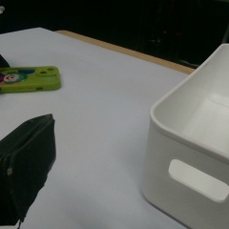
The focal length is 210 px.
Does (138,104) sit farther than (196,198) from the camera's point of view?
Yes

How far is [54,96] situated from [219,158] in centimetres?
27.6

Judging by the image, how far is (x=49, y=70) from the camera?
0.388 metres

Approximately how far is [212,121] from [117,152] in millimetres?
159

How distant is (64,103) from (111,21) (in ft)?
4.895

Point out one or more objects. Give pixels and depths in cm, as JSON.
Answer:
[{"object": "white bin", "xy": [225, 118], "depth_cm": 31.4}]

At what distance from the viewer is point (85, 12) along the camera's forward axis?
1.547 m

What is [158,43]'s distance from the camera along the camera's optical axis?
1.909 metres

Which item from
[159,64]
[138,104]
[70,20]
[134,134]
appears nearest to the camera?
[134,134]

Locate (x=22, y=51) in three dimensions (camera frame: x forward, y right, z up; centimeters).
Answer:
(48.9, -21.4, 14.6)

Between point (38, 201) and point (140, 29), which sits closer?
point (38, 201)

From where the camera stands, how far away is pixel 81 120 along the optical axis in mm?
290

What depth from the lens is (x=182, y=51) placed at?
6.727 ft

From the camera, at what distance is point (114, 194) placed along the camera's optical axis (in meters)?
0.199

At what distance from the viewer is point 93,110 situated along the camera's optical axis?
31.2 centimetres

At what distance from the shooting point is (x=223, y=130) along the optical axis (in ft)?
0.953

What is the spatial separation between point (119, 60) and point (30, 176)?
0.443 metres

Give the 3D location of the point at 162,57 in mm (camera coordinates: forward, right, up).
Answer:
(2049, 482, 567)
